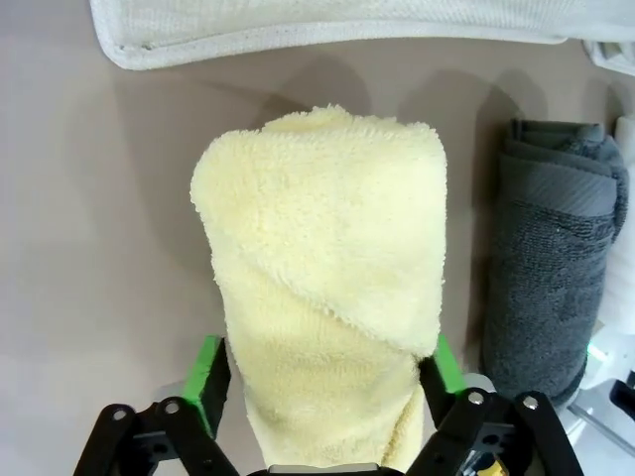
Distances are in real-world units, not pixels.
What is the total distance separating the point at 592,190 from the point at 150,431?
0.197m

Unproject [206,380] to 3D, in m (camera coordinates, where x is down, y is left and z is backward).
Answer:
(0.045, 0.036, -0.109)

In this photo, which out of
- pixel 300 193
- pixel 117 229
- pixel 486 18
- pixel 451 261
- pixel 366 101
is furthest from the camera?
pixel 451 261

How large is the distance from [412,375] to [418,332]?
2.2 cm

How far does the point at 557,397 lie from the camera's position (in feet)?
0.591

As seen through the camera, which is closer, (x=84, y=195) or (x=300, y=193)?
(x=300, y=193)

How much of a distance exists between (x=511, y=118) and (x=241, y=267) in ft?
0.611

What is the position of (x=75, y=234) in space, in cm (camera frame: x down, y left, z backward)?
(-0.4, 9.8, -12.3)

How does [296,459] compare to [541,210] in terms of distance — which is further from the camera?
[541,210]

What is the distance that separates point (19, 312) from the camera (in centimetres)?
12.0

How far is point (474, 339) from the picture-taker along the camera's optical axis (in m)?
0.232

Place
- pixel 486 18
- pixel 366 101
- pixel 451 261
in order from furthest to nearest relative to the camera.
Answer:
pixel 451 261, pixel 366 101, pixel 486 18

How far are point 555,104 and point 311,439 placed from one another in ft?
0.829

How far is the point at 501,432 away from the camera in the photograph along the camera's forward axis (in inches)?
3.33

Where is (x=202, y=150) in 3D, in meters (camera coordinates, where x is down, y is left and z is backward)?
(-0.037, 0.045, -0.134)

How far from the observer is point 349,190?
0.086 m

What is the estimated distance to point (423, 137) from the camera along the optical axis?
8.9 centimetres

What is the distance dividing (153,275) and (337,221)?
9.3cm

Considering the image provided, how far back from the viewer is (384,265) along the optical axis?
94 mm

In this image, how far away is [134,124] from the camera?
0.397 feet

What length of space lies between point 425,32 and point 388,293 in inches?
4.98

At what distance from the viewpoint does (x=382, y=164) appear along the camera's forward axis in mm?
86

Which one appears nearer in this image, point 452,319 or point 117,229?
point 117,229
